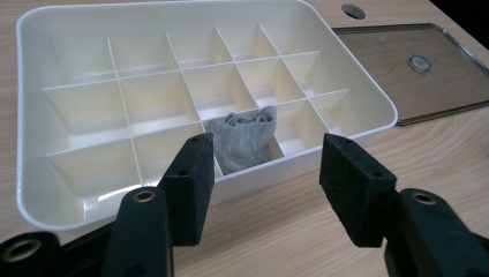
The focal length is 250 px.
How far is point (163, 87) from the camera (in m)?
0.250
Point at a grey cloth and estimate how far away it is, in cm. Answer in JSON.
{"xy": [243, 133], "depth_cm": 20.8}
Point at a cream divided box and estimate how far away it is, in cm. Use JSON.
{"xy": [216, 47], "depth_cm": 30.2}
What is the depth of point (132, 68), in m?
0.288
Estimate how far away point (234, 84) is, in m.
0.277
